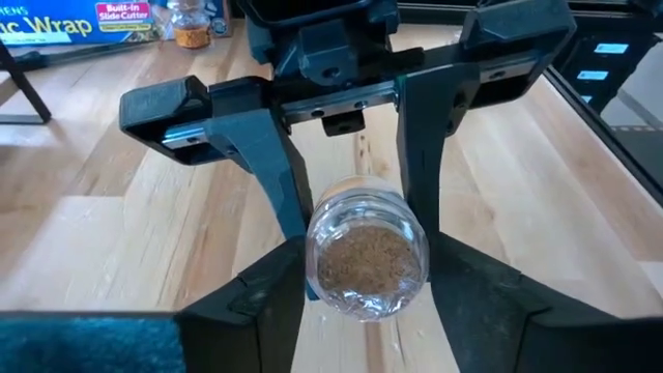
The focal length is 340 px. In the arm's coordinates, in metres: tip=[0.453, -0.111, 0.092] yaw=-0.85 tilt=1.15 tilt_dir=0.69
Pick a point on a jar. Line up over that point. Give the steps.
Jar: pixel (367, 244)
Where the gripper would land: (364, 247)
Gap right in the picture ≈ -0.002 m
Gap up in the picture ≈ -0.008 m
Picture right, in the arm's axes = (cos(yaw), sin(yaw)) = (cos(-0.85), sin(-0.85)) = (0.660, -0.751)
Picture up, in the arm's axes = (-sin(yaw), cos(yaw)) = (0.751, 0.660)
Move = gap right * picture right + gap up * picture up = -0.002 * (0.660, -0.751) + (-0.008) * (0.751, 0.660) = (-0.007, -0.004) m
Goal = tip + move = (0.453, -0.111) + (-0.007, -0.004) = (0.446, -0.115) m
Distance to move = sqrt((-0.007)^2 + (-0.004)^2) = 0.008 m
Lined up before the move (within 0.02 m)? 0.008 < 0.02, so yes
